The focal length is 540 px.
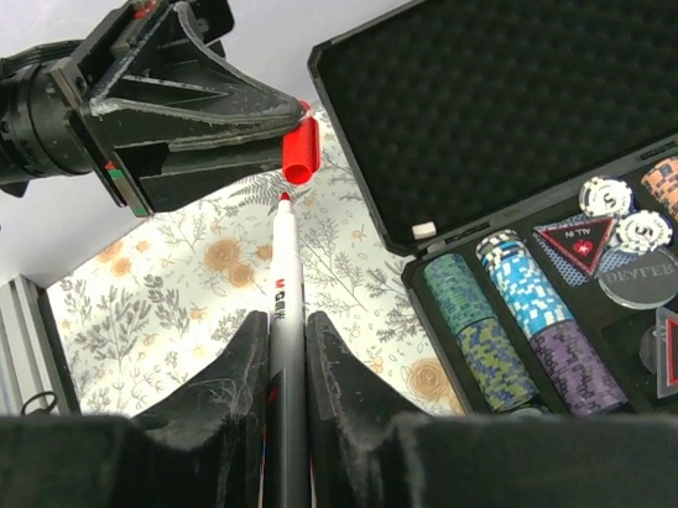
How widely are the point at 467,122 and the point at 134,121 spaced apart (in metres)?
0.370

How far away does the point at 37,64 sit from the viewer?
0.245 meters

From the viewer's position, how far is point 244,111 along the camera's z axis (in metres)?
0.205

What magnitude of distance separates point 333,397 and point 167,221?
2.073 feet

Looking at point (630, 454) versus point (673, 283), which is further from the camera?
point (673, 283)

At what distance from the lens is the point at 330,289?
1.873 ft

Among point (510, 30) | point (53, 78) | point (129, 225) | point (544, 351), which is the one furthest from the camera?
point (129, 225)

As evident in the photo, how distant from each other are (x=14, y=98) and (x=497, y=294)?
38.3cm

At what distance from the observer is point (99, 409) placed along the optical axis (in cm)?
56.5

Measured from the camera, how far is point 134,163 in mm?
224

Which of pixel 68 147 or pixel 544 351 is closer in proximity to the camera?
pixel 68 147

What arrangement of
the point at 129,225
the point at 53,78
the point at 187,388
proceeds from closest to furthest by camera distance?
the point at 187,388
the point at 53,78
the point at 129,225

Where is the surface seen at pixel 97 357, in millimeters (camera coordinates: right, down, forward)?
(-282, 121, 598)

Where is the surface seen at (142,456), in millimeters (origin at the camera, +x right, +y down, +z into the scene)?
(-14, 15, 38)

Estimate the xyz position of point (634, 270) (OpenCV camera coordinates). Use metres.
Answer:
(0.235, 0.013, 0.448)

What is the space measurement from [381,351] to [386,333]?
1.9cm

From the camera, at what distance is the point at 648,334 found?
1.419ft

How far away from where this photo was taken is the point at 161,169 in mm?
226

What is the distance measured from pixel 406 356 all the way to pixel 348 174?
233mm

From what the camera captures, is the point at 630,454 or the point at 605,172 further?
the point at 605,172

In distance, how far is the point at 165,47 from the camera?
0.245 m

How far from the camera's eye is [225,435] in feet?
0.208

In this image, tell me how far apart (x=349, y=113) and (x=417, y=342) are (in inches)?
8.92
